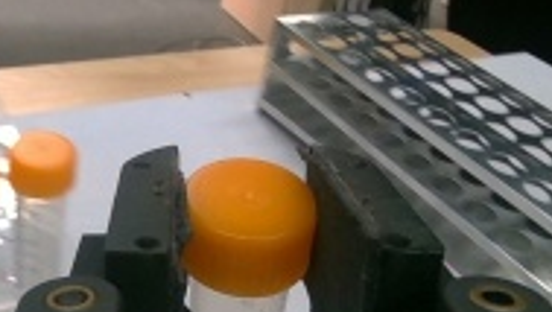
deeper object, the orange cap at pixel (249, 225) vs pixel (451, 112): pixel (451, 112)
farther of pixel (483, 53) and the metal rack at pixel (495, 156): pixel (483, 53)
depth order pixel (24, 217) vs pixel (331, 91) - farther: pixel (331, 91)
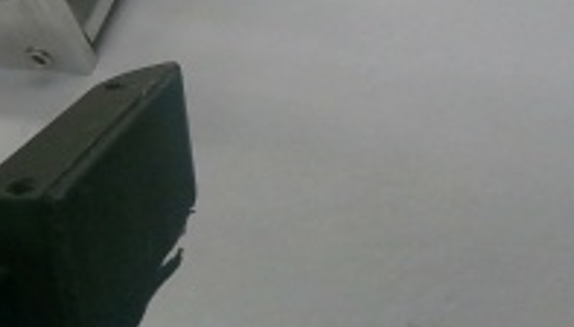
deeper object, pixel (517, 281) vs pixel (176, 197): pixel (517, 281)
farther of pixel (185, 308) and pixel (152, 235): pixel (185, 308)
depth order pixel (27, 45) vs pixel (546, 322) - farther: pixel (27, 45)
